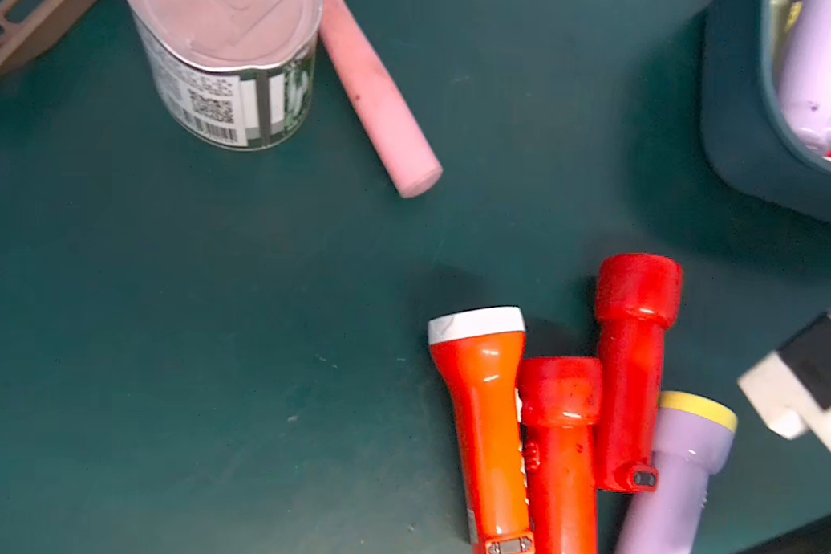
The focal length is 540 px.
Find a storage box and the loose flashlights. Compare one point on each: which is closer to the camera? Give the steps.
Storage box: pixel (743, 117), depth: about 31.6 cm
Loose flashlights: pixel (565, 484), depth: about 26.8 cm
Comparison: 26.8 < 31.6
Closer: loose flashlights
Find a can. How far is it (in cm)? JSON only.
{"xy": [226, 9], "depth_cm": 21.6}
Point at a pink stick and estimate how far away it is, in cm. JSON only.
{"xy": [378, 91], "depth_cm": 26.7}
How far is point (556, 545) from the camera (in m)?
0.267
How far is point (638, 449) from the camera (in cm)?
28.4
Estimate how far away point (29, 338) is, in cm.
23.4
